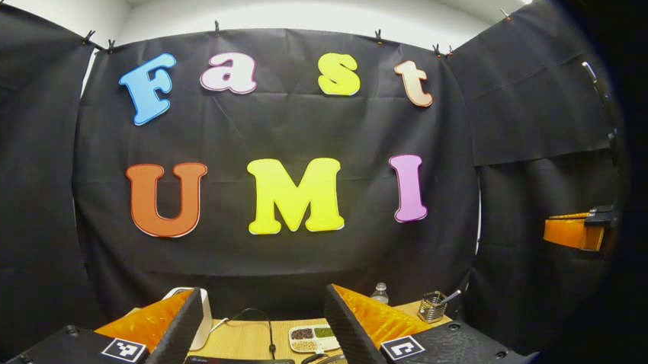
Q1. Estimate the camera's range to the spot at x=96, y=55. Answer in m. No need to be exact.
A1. Depth: 0.60 m.

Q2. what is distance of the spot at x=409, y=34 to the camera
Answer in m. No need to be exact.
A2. Somewhere near 1.06 m.

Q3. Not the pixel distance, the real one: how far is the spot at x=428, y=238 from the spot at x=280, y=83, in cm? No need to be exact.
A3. The distance is about 91 cm.

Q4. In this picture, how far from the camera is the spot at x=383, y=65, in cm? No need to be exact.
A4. About 97 cm from the camera.

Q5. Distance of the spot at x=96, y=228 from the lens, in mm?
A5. Maybe 594 mm.

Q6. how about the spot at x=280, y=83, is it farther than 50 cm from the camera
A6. Yes

